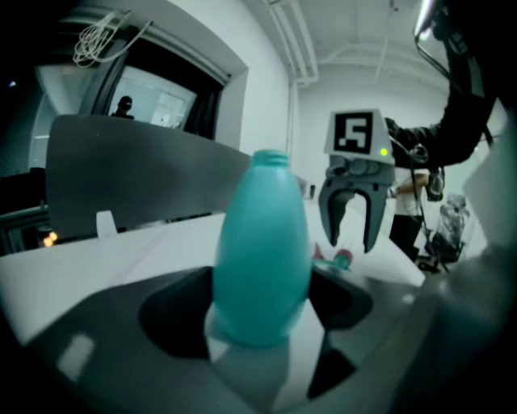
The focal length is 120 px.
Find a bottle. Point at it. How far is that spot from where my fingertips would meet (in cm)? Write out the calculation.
Where the fingertips would meet: at (268, 262), depth ≈ 11.0 cm
Bottle: at (261, 279), depth ≈ 5.3 cm
Forward = object depth - fingertip depth = 5.3 - 11.0 = -5.7 cm
Right of the fingertips ≈ -0.7 cm
Down from the fingertips ≈ -1.9 cm
Straight-line distance = √(forward² + right² + down²) = √((-5.7)² + (-0.7)² + (-1.9)²) = 6.0 cm
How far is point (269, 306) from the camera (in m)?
0.05
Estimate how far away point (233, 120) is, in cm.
69.6
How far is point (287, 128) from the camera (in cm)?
152.7
